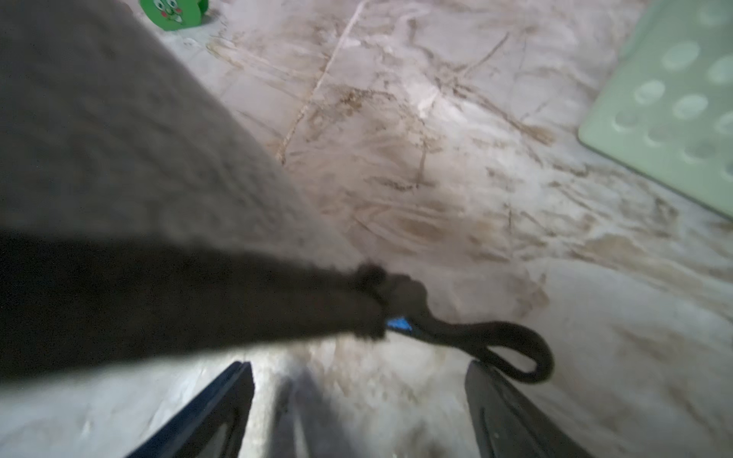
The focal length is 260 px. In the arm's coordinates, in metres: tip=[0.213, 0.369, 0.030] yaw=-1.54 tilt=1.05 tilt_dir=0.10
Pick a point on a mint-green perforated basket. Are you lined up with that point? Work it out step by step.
Mint-green perforated basket: pixel (657, 123)
Where the gripper would land if lowered vertically: (366, 377)
Offset right in the image: about 0.141 m
Offset up in the image: about 0.095 m
Image right, in the arm's axes = (cos(yaw), sin(yaw)) = (cos(-1.54), sin(-1.54)) = (0.031, -1.000)
Image up, in the arm's axes = (-sin(yaw), cos(yaw)) = (1.000, 0.031)
Move = offset right * image right + offset up * image up = 0.141 * (0.031, -1.000) + 0.095 * (1.000, 0.031) = (0.099, -0.138) m
Target = tip + move = (0.213, 0.369) + (0.099, -0.138) = (0.312, 0.231) m
Length of the move = sqrt(0.099^2 + (-0.138)^2) = 0.170 m
Lined up (within 0.02 m)? 0.170 >= 0.02, so no
